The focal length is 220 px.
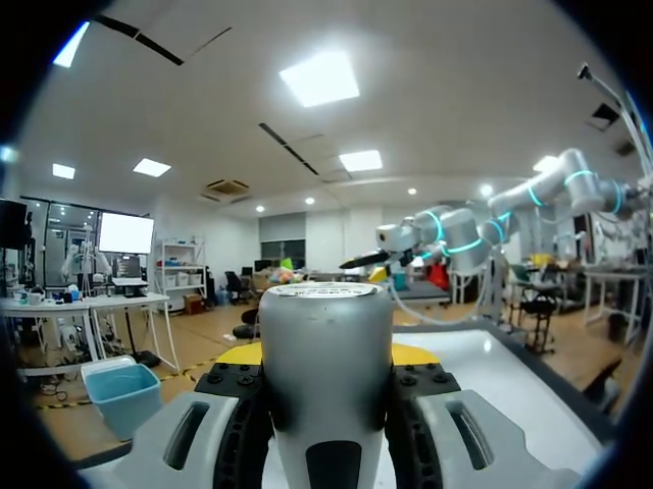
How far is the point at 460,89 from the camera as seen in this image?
140.1 cm

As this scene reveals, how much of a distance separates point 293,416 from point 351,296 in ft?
0.173

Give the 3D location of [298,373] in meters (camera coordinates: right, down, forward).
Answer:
(-0.011, 0.041, 0.064)

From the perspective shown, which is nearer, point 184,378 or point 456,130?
point 184,378

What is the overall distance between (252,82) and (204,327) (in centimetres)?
338.4

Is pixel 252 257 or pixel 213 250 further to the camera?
pixel 252 257

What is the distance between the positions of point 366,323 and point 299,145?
305.7 centimetres

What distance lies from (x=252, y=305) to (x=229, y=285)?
809mm

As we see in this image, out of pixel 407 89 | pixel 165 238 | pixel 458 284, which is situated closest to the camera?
pixel 407 89

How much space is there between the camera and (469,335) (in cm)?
55.4

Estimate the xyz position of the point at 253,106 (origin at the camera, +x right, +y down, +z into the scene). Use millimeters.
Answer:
(-819, -1533, 1785)

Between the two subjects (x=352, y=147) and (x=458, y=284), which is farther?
(x=458, y=284)

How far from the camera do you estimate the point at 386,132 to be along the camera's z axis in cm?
242.2

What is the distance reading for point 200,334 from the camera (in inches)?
99.21

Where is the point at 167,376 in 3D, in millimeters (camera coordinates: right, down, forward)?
(-1473, 1122, 1276)

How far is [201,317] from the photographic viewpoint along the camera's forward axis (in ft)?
11.252

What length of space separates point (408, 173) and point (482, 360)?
3847 mm

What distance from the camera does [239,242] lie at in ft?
17.893

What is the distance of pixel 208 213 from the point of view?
466.9cm

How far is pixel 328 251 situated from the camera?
17.417 feet

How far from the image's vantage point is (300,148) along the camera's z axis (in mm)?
2770

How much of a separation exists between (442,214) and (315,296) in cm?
60.4

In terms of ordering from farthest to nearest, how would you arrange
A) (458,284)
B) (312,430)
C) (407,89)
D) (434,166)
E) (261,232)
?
(261,232)
(458,284)
(434,166)
(407,89)
(312,430)
